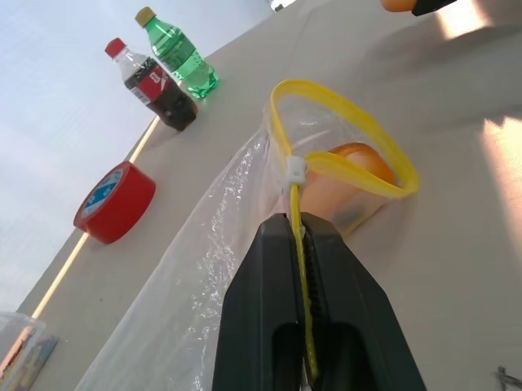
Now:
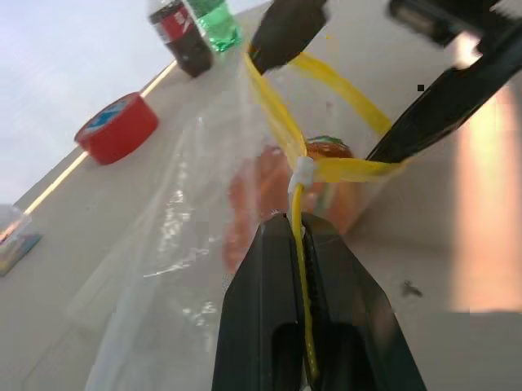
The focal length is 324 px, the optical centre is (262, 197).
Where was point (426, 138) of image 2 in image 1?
moved
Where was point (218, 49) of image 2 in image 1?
[199, 96]
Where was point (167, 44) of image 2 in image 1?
[148, 104]
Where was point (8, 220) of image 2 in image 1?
[17, 327]
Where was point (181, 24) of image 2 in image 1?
[158, 83]
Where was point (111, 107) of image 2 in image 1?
[105, 181]
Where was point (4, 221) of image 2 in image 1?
[16, 330]
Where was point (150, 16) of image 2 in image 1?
[127, 81]
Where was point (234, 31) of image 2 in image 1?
[211, 75]
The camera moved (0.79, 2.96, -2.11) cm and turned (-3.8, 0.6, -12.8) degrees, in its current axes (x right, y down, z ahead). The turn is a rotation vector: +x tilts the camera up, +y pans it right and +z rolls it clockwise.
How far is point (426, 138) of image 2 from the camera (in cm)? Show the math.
In image 1: it moved, so can't triangulate
Estimated depth ≈ 12.0 cm
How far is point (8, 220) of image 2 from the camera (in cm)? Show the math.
In image 1: (17, 327)
Lens distortion: too large to triangulate
Estimated depth ≈ 34.7 cm
